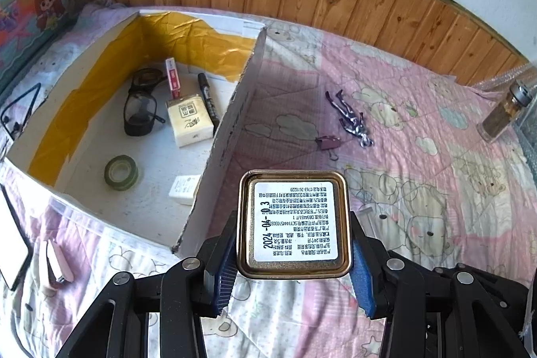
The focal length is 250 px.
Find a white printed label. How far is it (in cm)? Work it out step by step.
Location: (295, 219)
Endpoints: (253, 222), (335, 220)
Apparent size = √((335 − 253)² + (222 − 220)²) = 82 px
Physical size ≈ 3.3 cm
Distance = focal length × physical size / apparent size = 250 × 3.3 / 82 = 10.1 cm
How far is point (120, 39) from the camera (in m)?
0.277
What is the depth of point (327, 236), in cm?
9.5
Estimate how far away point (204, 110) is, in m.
0.320
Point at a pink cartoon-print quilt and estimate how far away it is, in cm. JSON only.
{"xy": [443, 198], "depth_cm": 35.3}
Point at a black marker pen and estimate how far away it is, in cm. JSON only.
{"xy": [203, 83], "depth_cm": 36.2}
